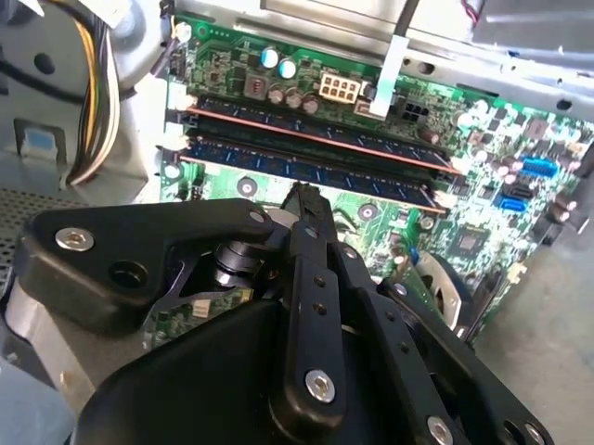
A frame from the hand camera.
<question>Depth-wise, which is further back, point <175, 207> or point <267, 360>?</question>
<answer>Point <175, 207>.</answer>
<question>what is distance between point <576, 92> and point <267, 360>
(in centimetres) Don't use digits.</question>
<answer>Twenty-four centimetres.</answer>
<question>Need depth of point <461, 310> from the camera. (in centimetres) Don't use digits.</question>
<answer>Eighteen centimetres.</answer>
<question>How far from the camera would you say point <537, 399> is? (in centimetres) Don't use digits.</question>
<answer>Twenty-three centimetres.</answer>
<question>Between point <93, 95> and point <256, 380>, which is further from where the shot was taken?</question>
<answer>Point <93, 95>.</answer>
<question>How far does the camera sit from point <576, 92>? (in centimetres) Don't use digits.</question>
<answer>Twenty-one centimetres.</answer>
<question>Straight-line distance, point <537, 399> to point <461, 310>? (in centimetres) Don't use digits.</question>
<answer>Eleven centimetres.</answer>
